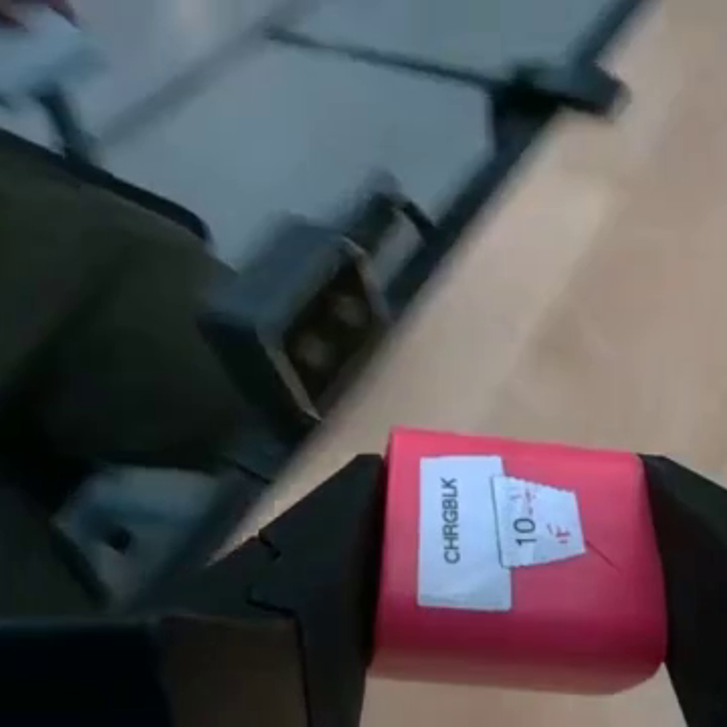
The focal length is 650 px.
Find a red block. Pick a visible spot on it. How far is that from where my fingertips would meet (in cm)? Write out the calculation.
Where the fingertips would meet: pixel (501, 478), depth ≈ 10.9 cm
Red block: pixel (520, 560), depth ≈ 8.4 cm
Ahead = object depth − fingertip depth = 8.4 − 10.9 = -2.5 cm
Right of the fingertips ≈ 0.0 cm
Down from the fingertips ≈ 0.6 cm
Straight-line distance = √(ahead² + right² + down²) = √((-2.5)² + 0.0² + 0.6²) = 2.6 cm
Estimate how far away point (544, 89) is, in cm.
29.4
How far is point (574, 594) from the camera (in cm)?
8.3
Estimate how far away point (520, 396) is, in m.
0.202
